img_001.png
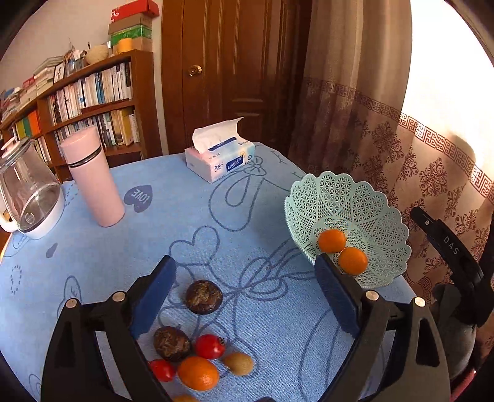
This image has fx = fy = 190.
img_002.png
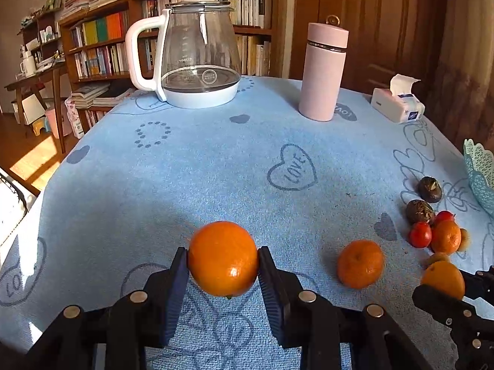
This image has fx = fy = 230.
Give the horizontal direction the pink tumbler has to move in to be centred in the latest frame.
Left
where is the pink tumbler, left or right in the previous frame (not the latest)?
Left
